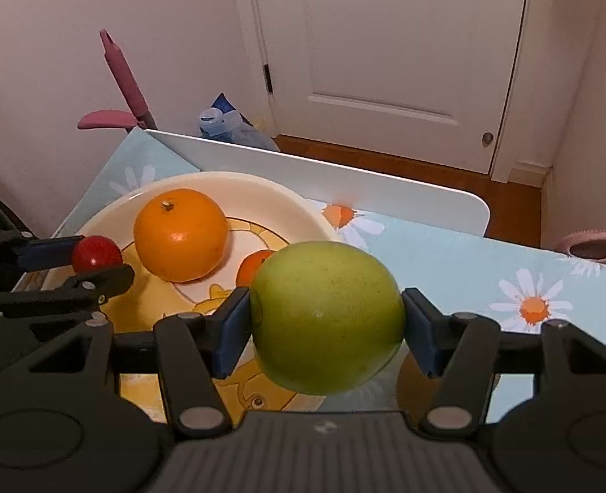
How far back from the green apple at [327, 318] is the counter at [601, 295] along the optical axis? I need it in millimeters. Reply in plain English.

111 mm, approximately.

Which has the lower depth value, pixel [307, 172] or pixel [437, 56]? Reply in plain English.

Pixel [307, 172].

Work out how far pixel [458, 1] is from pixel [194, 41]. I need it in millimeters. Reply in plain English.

Around 704 mm, point to point.

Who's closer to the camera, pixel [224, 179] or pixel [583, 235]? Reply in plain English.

I'd say pixel [224, 179].

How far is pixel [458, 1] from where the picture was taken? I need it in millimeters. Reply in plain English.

Around 871 mm.

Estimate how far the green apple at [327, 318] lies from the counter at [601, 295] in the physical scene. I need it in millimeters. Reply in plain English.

My estimate is 219 mm.

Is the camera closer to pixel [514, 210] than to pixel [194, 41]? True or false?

false

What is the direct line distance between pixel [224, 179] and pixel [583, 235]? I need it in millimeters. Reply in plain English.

I'd say 562 mm.

